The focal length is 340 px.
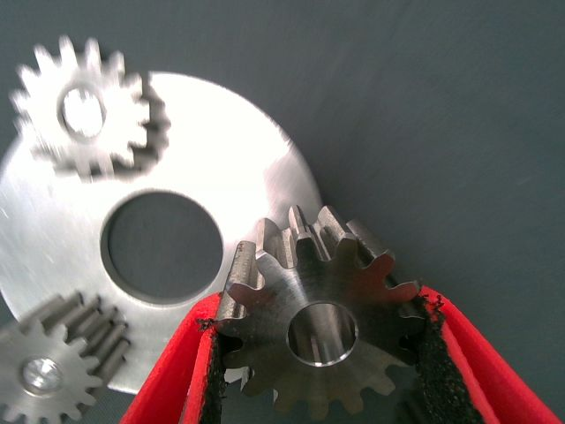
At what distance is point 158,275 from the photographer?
0.150 m

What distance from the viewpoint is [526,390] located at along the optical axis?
2.41 inches

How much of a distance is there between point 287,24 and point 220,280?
4.42 inches

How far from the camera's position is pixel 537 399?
0.060m

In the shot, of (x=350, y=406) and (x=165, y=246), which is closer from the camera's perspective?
(x=350, y=406)

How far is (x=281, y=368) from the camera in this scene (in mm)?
78

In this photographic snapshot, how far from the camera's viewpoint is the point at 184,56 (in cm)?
13.7

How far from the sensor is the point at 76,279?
0.140m

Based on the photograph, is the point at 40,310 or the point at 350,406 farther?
the point at 40,310

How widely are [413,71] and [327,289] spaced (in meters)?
0.117

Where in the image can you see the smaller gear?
[322, 327]

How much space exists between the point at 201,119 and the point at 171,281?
7.2 centimetres

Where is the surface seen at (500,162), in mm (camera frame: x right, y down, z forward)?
(101, -21, 159)

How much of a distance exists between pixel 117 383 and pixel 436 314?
142 millimetres

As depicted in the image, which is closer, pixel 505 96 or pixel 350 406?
pixel 350 406

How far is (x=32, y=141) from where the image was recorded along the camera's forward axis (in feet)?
0.365

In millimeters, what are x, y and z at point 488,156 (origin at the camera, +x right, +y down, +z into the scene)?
(94, -24, 158)

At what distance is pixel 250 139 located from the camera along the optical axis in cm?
13.9
